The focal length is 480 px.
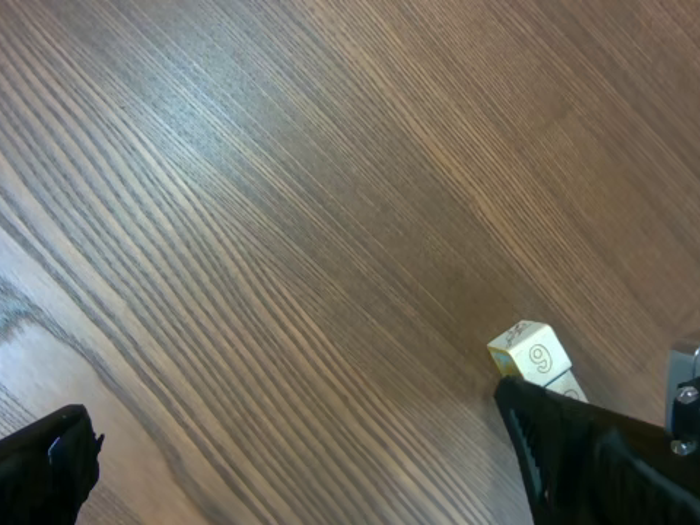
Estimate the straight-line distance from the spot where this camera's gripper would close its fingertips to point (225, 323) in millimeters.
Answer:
190

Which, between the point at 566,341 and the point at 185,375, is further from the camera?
the point at 566,341

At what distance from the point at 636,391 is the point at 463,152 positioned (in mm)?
199

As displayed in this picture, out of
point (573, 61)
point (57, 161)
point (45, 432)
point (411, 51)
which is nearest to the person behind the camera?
point (45, 432)

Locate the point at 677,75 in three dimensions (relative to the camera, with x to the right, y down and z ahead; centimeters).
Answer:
(22.6, -13.0, 33.6)

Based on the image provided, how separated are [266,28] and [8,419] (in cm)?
26.7

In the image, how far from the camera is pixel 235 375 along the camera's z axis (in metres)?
0.274

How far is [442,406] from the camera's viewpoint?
29.8 centimetres

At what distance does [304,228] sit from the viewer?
283 millimetres

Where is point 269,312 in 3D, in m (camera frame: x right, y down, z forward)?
(-0.048, 0.030, 0.278)

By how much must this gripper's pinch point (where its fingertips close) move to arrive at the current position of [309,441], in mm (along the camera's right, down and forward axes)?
(-19, 73, 187)

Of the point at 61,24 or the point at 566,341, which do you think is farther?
the point at 566,341

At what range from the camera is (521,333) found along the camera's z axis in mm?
287

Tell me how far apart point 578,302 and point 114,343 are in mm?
290

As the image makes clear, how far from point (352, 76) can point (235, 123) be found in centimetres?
7.7

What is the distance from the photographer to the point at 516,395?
0.858 ft

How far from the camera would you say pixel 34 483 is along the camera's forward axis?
74mm

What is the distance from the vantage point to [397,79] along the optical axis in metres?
0.296

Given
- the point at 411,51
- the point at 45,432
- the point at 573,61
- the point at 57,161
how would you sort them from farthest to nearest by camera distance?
the point at 573,61, the point at 411,51, the point at 57,161, the point at 45,432

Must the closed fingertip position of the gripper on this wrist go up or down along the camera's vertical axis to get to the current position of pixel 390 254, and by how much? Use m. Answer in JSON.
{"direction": "up", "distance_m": 0.039}

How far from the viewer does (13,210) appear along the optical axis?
25.1 centimetres

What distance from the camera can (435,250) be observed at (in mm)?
299

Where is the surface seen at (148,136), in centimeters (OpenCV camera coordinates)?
(-11.6, -7.3, 26.6)

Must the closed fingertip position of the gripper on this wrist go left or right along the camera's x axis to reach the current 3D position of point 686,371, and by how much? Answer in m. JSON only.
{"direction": "right", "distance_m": 0.124}

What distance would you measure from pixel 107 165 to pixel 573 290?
0.299m

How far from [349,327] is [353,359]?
0.020 m
